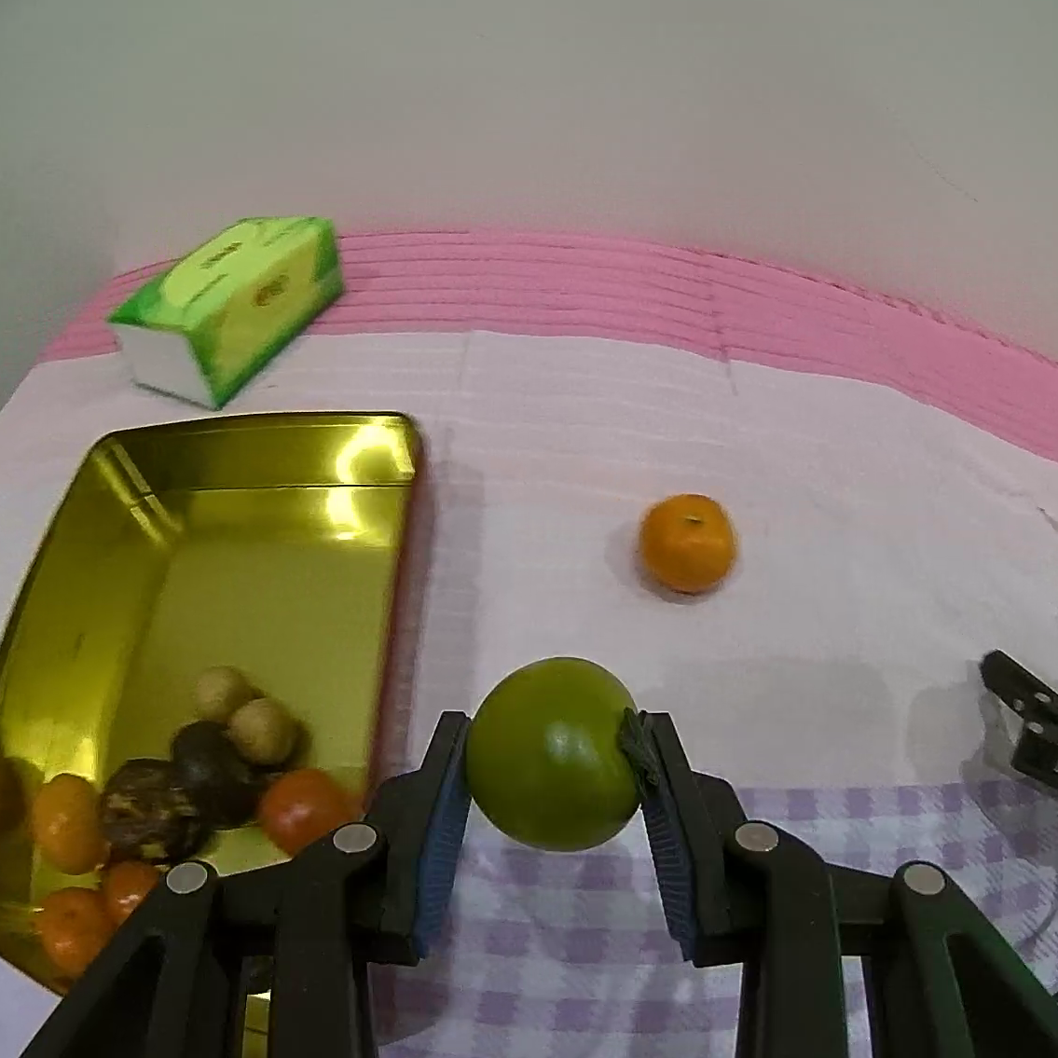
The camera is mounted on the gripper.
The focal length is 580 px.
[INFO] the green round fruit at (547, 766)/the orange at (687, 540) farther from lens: The orange
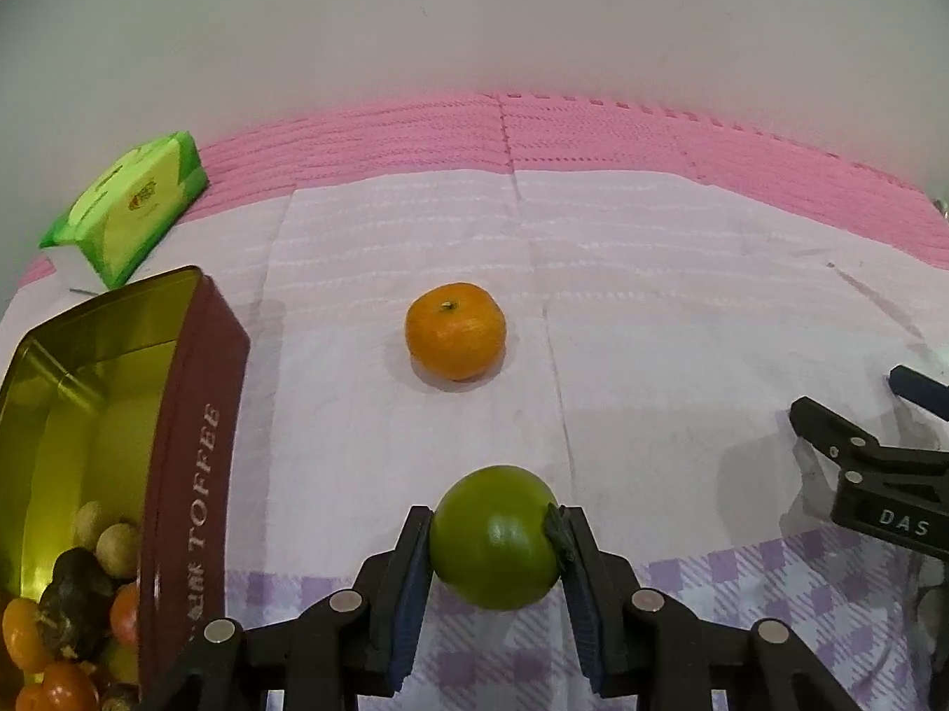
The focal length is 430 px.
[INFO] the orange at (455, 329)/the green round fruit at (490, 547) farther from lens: The orange
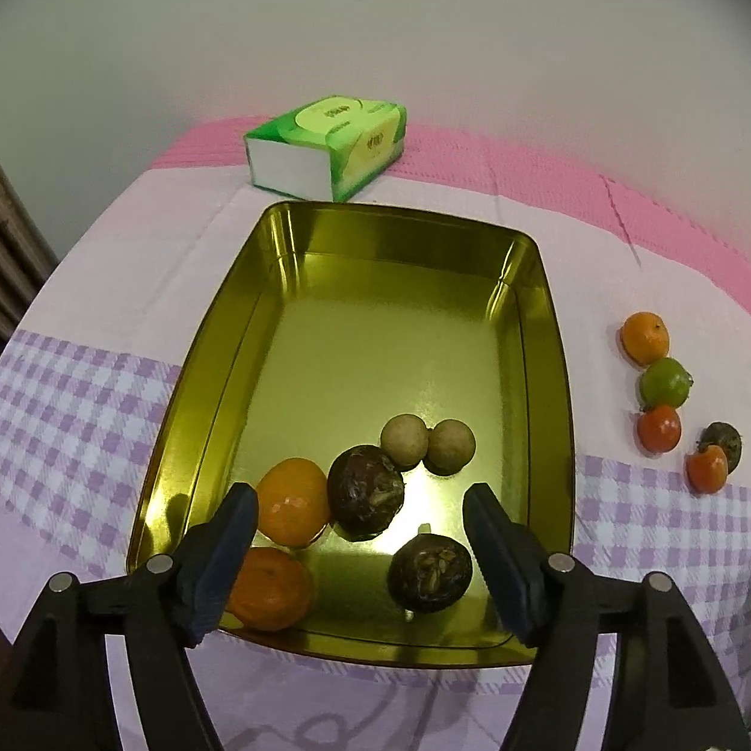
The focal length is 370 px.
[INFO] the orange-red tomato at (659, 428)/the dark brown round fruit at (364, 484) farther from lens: The orange-red tomato
